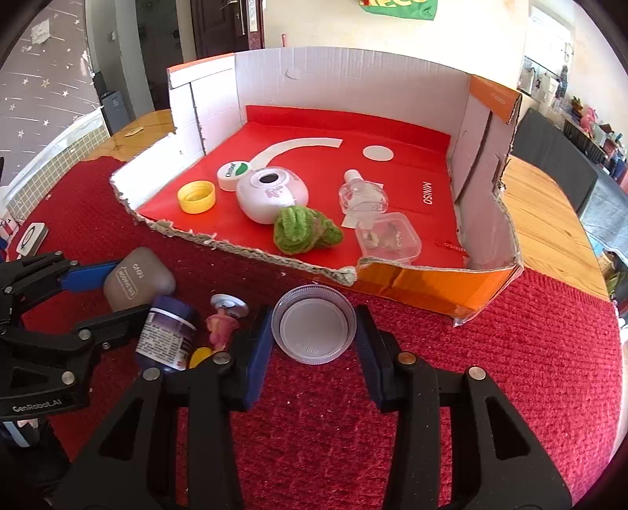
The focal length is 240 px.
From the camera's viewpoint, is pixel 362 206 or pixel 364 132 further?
pixel 364 132

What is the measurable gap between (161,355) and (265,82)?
11.66 inches

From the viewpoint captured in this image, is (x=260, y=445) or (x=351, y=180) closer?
(x=260, y=445)

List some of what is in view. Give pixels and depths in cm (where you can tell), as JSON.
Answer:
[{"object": "clear round lid", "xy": [314, 330]}, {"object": "case", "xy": [137, 281], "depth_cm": 11.8}]

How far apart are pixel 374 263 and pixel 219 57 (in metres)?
0.284

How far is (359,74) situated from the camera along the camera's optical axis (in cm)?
20.7

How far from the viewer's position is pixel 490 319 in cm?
11.6

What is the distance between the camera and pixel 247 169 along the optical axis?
190 mm

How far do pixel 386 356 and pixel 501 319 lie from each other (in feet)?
0.334

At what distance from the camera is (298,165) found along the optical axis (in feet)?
0.712

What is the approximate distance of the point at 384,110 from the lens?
22.4 centimetres

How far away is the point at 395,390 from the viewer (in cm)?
6.4

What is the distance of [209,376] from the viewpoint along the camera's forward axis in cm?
6.4

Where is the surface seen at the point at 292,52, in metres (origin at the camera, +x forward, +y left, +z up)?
(0.207, 0.022, 0.225)

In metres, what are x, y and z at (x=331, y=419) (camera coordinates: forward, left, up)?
(0.091, -0.009, -0.077)

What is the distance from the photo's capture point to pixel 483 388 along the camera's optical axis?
5.3cm

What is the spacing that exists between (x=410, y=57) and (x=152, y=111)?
9.256 feet

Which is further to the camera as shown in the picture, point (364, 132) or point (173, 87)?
point (364, 132)
